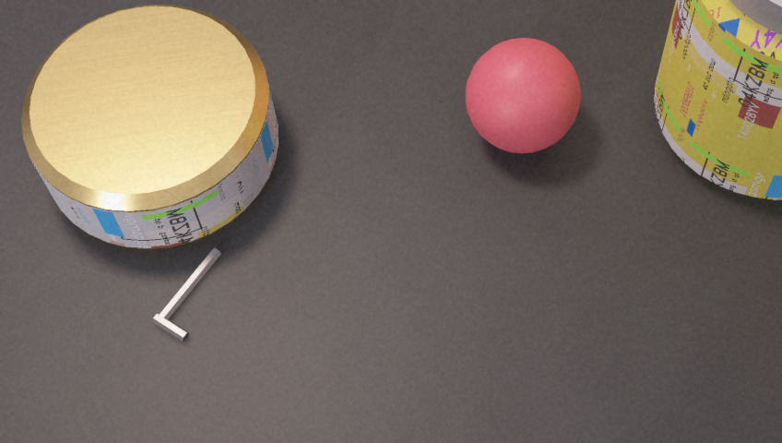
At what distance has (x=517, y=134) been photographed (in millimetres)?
410

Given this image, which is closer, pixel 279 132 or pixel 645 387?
pixel 645 387

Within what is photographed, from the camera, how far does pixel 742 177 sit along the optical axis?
40.7 centimetres

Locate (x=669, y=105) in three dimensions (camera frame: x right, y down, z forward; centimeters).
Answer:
(9.5, -3.9, 41.4)

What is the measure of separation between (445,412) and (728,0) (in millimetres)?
154

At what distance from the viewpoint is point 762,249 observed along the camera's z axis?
412 millimetres

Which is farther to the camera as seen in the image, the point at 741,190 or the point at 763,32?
the point at 741,190

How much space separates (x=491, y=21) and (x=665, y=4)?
0.219 feet

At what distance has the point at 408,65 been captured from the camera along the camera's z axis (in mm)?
456

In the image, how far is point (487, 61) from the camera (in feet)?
1.353

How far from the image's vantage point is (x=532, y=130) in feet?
1.339

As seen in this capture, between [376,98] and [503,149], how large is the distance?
55 mm

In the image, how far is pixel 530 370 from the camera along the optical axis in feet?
1.296

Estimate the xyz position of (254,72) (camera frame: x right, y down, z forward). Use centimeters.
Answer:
(-4.7, -5.1, 41.5)

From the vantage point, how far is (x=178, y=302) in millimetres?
410

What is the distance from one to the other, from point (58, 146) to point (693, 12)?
209mm

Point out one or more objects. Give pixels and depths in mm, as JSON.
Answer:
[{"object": "can", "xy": [152, 125], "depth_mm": 406}]

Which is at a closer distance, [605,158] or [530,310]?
[530,310]
